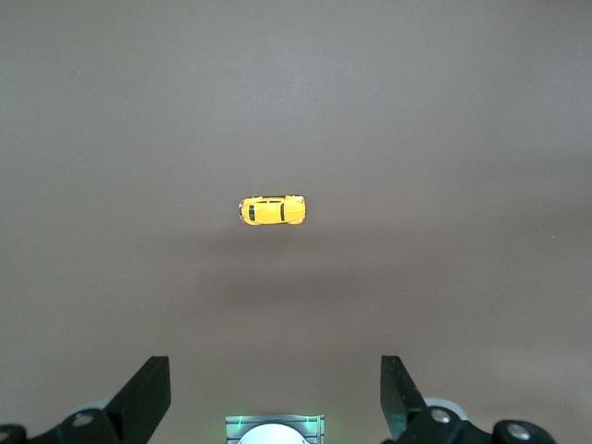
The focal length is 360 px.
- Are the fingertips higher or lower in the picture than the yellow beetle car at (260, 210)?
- Lower
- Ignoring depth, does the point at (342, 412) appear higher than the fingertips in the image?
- No
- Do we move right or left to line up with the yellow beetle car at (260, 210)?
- Left
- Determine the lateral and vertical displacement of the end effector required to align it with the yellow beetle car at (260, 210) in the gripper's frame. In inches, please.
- Left 2.1 in, up 2.0 in
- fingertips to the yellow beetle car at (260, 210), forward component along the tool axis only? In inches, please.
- 16.6 in
